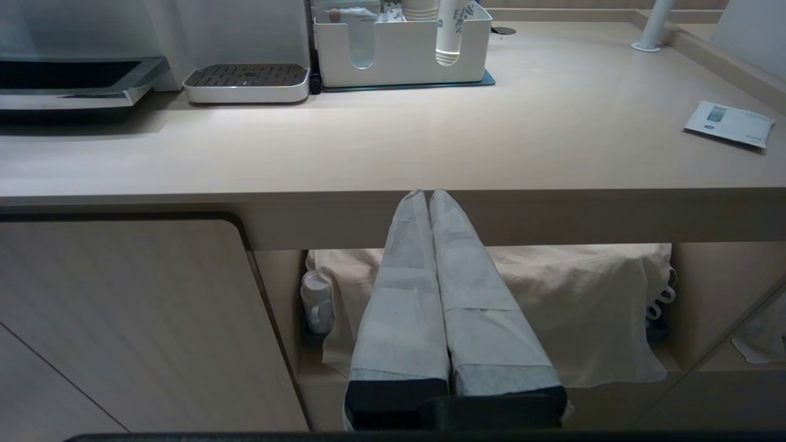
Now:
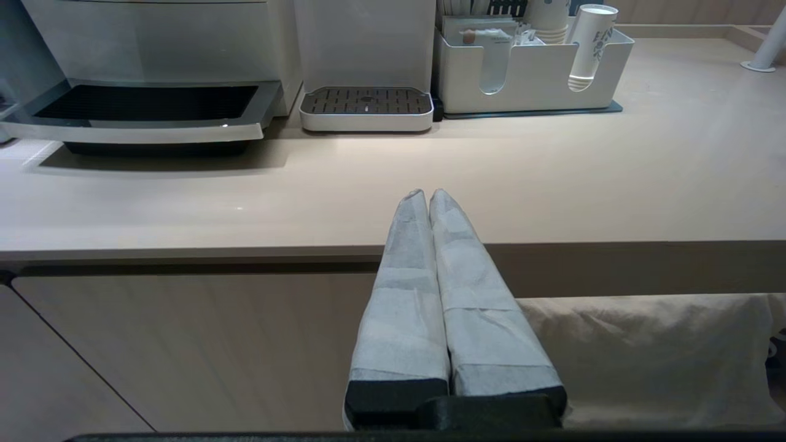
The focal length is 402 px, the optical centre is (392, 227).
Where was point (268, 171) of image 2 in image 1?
[146, 136]
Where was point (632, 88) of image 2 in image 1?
[513, 65]
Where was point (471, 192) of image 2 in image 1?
[315, 151]
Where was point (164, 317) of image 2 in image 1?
[44, 264]
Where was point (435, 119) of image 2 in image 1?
[312, 92]
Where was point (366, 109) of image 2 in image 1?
[244, 83]
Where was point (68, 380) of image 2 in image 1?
out of view
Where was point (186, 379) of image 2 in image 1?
[84, 327]
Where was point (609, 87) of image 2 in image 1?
[477, 62]
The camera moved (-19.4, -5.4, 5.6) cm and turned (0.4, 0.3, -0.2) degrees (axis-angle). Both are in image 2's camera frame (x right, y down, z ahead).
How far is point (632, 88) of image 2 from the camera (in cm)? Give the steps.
Match in image 1: (513, 65)
Lens distortion: small
Corrected for the turn = (513, 65) rotated by (-0.4, -0.3, 0.2) degrees = (511, 69)
Parallax in x = 511 - 632 = -121 px
Pixels from centre = 511 - 392 = 119 px
Depth = (focal length * move right - pixels from centre * move ahead) / parallax = (402 * (-19.4) - 119 * 5.6) / (-121) = (-7798.8 - 666.4) / (-121) = -8465.2 / (-121) = 70.0 cm
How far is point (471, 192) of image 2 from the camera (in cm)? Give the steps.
Match in image 1: (315, 151)
Lens distortion: small
Corrected for the turn = (315, 151) rotated by (-0.4, -0.3, 0.2) degrees = (313, 154)
Parallax in x = 313 - 471 = -158 px
Pixels from centre = 313 - 392 = -79 px
Depth = (focal length * move right - pixels from centre * move ahead) / parallax = (402 * (-19.4) - (-79) * 5.6) / (-158) = (-7798.8 - (-442.4)) / (-158) = -7356.4 / (-158) = 46.6 cm
